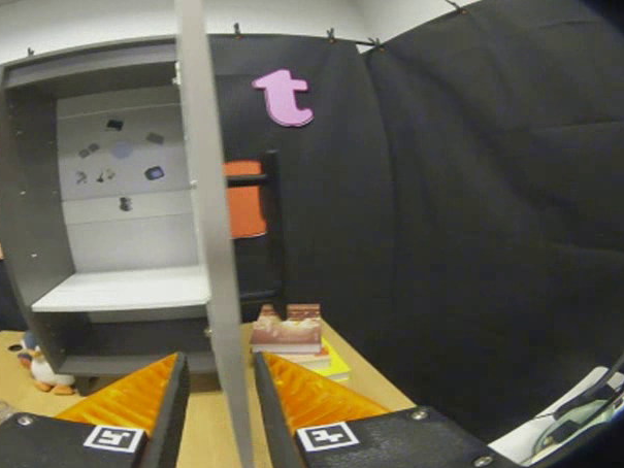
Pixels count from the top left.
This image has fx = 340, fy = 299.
How far is point [81, 88] from me, looking through this camera? No need to be exact.
Answer:
~593 millimetres
Now determine: point [136, 224] or point [141, 80], which is farther from the camera?
Answer:
point [136, 224]
What distance separates point [50, 367] from the camera? No need to be exact.
Answer:
~586 millimetres
What's the spatial distance between point [125, 268] and point [160, 188]? No need to be exact.
Answer:
~293 millimetres
Distance of point [125, 268] from the lens? No need to be exact.
Answer:
~839 millimetres
What depth does the camera see point [131, 112] at? No need to be exact.
Answer:
~758 millimetres
Work out how far point [160, 188] is from the camera's viewpoint. No need to be exact.
Answer:
~844 millimetres
Any idea how far point [81, 88] is from point [136, 224]? No need to be exact.
Answer:
~467 millimetres
